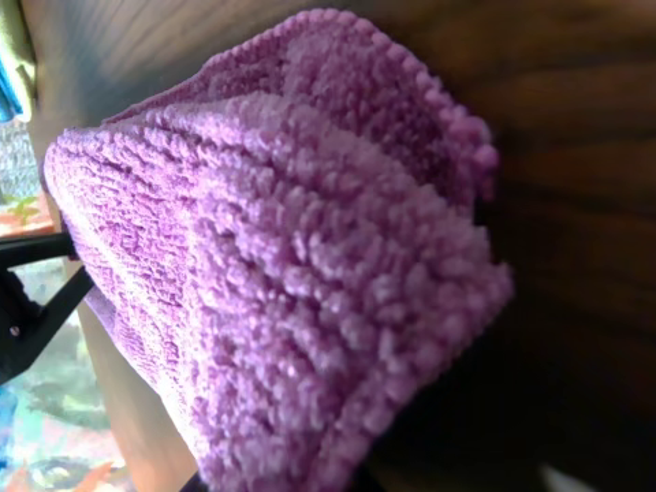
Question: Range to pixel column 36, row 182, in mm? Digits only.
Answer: 970

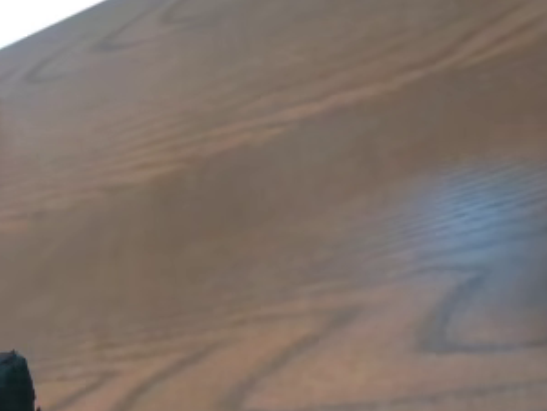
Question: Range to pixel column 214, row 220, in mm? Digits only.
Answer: 486

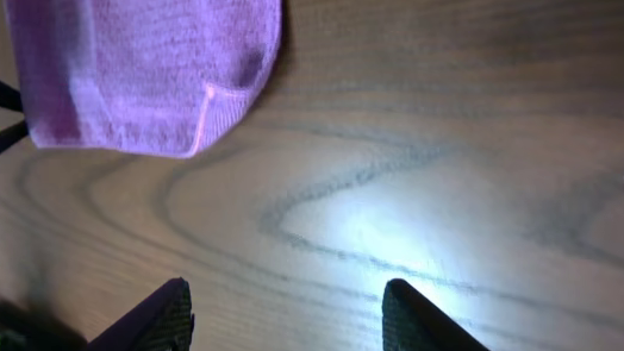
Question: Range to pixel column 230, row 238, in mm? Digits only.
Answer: 243

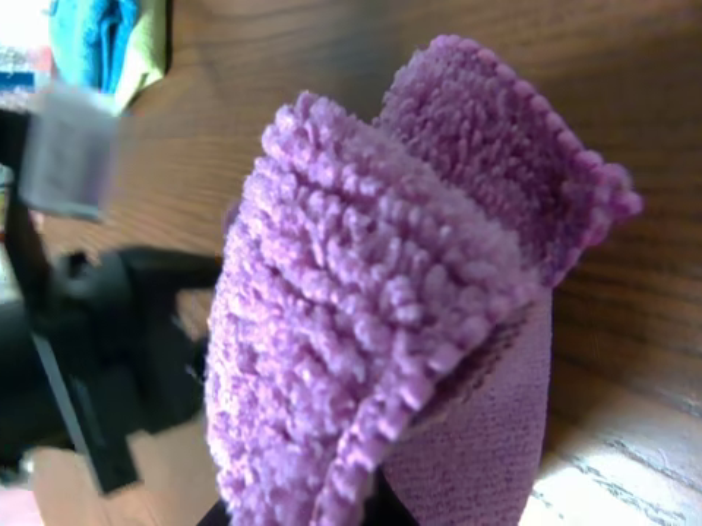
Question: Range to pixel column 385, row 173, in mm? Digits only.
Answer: 69

